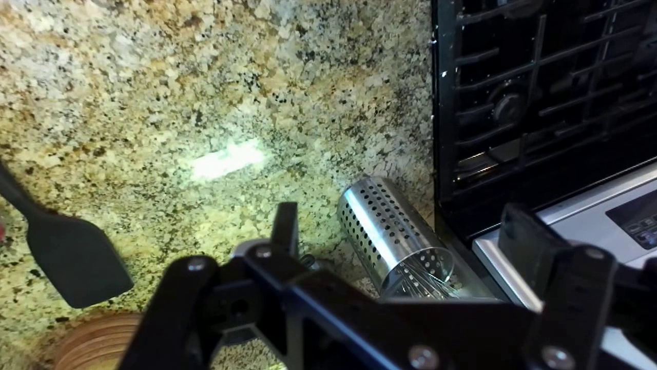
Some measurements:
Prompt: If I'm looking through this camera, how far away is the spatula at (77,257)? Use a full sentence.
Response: The camera sees the spatula at (77,257) at a depth of 526 millimetres.

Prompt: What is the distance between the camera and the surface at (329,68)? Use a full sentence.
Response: The surface at (329,68) lies at roughly 505 millimetres from the camera.

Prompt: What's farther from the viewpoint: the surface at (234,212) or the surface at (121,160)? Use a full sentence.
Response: Of the surface at (234,212) and the surface at (121,160), the one farther from the camera is the surface at (234,212).

